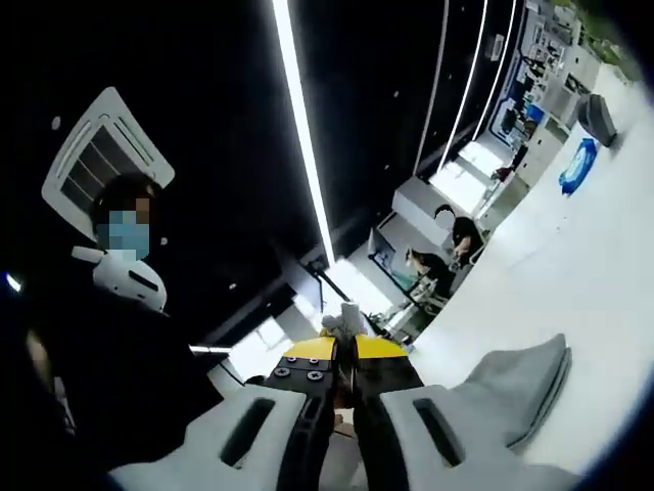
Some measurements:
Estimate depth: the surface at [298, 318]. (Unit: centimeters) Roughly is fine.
450 cm

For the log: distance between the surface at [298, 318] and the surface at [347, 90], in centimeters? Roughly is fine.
437 cm

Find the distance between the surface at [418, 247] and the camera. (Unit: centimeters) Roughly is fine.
491 cm

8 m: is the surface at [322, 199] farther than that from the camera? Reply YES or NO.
NO

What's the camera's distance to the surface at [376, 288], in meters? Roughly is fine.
4.79 m

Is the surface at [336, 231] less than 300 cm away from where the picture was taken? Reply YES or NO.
NO

